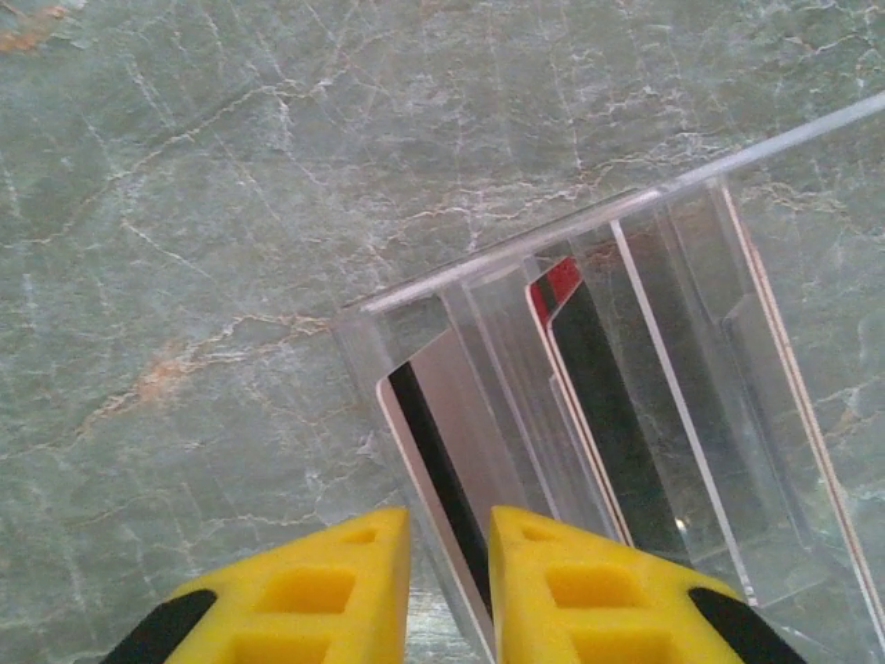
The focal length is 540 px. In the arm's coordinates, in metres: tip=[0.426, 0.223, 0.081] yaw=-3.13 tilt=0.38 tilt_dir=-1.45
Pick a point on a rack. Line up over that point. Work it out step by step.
Rack: at (754, 347)
Going straight down, the gripper lands at: (458, 436)
Gap right in the picture: about 0.083 m
Gap up in the picture: about 0.026 m
Picture right, in the arm's axes = (cos(yaw), sin(yaw)) = (cos(-3.13), sin(-3.13)) = (-1.000, -0.012)
Picture up, in the arm's axes = (-sin(yaw), cos(yaw)) = (0.012, -1.000)
Move = gap right * picture right + gap up * picture up = 0.083 * (-1.000, -0.012) + 0.026 * (0.012, -1.000) = (-0.083, -0.027) m
Target = tip + move = (0.426, 0.223) + (-0.083, -0.027) = (0.343, 0.196) m
Length of the move = sqrt((-0.083)^2 + (-0.027)^2) = 0.087 m
Lined up already (within 0.02 m)? 0.087 >= 0.02, so no
